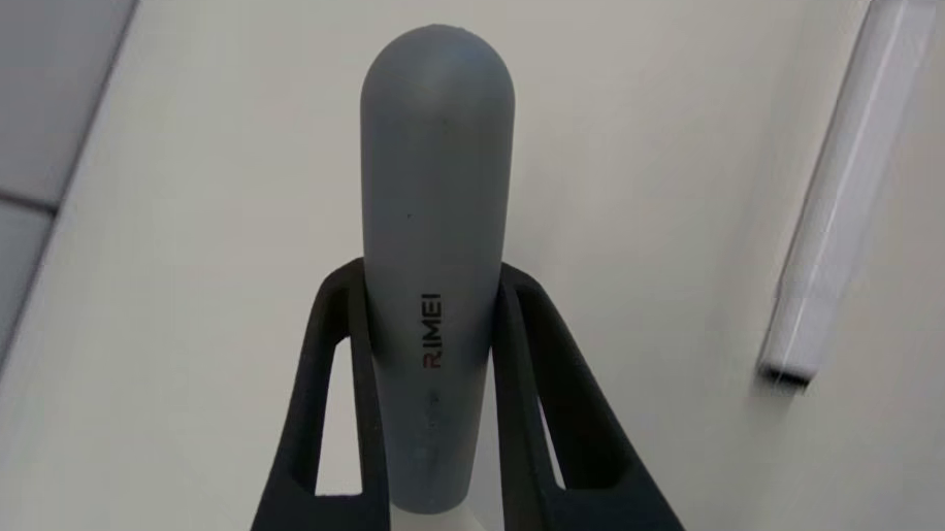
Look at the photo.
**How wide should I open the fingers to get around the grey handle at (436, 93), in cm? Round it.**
The grey handle at (436, 93) is roughly 2 cm across.

